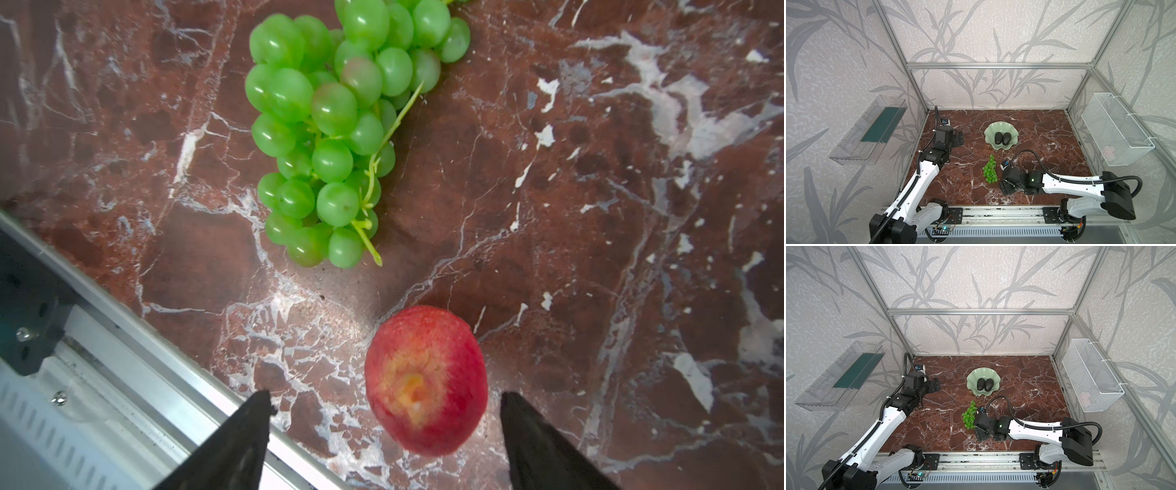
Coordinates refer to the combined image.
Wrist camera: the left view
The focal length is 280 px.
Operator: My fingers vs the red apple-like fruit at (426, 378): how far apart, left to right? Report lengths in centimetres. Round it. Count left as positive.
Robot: -2
